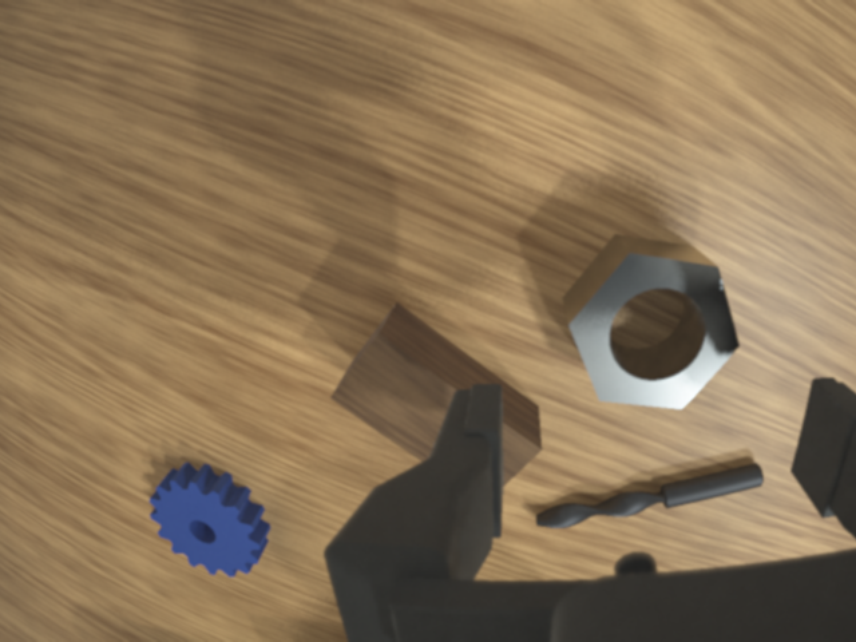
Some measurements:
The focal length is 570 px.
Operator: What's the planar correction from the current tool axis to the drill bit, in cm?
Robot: Right by 2 centimeters, then down by 5 centimeters.
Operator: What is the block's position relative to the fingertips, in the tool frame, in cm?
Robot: Left by 5 centimeters, then up by 0 centimeters, then forward by 2 centimeters.
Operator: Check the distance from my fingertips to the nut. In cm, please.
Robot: 3 centimeters.
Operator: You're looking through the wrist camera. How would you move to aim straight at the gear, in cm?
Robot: Left by 13 centimeters, then down by 5 centimeters.
